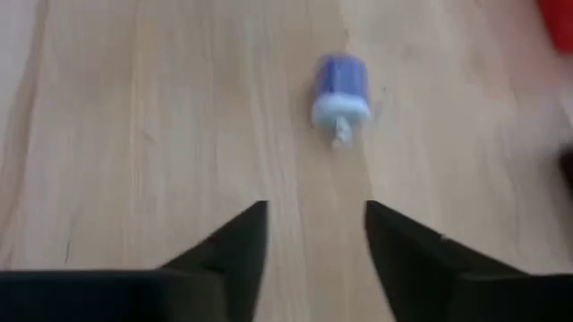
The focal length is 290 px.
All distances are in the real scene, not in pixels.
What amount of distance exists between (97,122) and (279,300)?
0.13 meters

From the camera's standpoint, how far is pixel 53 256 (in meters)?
0.13

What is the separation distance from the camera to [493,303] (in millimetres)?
48

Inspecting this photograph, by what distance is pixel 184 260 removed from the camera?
2.45 inches

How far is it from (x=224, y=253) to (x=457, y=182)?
0.18 m

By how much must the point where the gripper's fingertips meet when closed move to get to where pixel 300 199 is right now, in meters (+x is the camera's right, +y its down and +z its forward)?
(-0.003, 0.003, 0.059)

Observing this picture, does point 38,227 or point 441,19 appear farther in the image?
point 441,19

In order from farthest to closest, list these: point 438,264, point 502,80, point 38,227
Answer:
point 502,80, point 38,227, point 438,264

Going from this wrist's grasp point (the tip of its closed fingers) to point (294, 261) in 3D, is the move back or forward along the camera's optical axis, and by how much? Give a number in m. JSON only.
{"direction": "forward", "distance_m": 0.048}

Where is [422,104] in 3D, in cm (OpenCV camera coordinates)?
(9.7, -4.2, 20.8)

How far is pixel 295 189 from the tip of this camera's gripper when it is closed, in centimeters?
6.0

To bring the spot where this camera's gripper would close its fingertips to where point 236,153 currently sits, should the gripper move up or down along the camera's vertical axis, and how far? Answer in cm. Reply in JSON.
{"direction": "up", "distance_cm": 2.4}

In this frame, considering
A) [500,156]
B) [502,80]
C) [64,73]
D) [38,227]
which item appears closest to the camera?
[38,227]

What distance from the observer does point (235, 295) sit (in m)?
0.07

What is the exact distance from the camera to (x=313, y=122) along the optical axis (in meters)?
0.18

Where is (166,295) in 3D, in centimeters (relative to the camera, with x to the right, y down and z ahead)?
(-1.5, 1.7, 3.7)

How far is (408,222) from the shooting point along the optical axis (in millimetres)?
85

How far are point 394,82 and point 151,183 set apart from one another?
0.17 m

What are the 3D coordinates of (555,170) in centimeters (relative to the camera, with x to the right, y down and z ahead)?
(20.6, 0.6, 22.0)

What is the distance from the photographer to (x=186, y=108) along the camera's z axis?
167 mm

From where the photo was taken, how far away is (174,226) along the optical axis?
0.15 m

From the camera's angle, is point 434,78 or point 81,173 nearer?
point 81,173

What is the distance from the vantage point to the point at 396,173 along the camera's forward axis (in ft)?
0.61

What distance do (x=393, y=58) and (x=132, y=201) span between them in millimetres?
196

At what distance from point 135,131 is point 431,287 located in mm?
154

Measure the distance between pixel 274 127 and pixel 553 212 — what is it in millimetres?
212

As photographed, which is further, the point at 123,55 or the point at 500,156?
the point at 500,156
